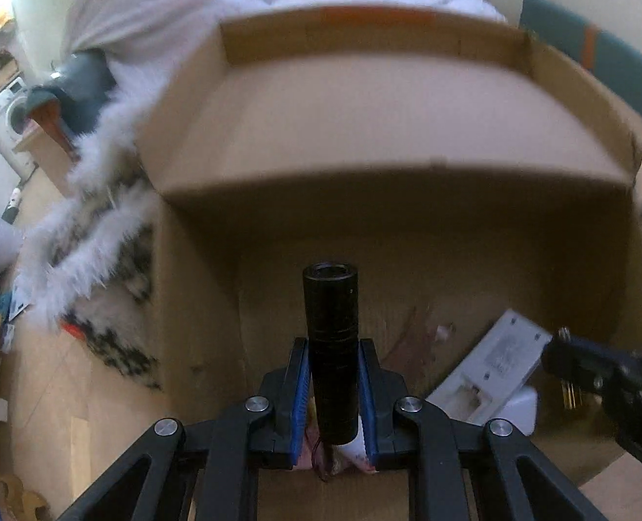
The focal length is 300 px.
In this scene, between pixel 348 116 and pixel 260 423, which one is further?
pixel 348 116

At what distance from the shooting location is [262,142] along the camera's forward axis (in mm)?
138

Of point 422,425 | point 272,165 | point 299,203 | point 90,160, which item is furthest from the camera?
point 90,160

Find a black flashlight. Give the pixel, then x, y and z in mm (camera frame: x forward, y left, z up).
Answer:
(332, 346), at (105, -4, -31)

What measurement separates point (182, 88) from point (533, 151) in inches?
8.22

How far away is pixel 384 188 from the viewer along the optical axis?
0.446 ft

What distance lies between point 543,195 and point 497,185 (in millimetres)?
42

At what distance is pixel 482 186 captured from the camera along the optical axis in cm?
13.2

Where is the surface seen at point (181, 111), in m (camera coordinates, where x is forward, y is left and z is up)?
(0.150, 0.084, 0.089)

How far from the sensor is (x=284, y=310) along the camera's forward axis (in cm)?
21.5

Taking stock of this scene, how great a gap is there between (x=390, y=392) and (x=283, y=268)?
150mm

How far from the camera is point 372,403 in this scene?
3.04 inches

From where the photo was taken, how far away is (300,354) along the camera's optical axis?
0.101 meters

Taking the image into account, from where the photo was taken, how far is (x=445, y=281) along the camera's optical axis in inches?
8.29

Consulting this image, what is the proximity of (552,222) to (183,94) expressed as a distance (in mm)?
293

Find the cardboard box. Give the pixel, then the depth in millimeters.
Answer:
(385, 121), 143 millimeters

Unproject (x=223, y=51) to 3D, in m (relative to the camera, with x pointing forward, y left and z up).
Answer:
(0.208, 0.087, 0.184)

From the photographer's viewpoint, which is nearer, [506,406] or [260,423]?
[260,423]

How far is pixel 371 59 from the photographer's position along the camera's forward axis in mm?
207
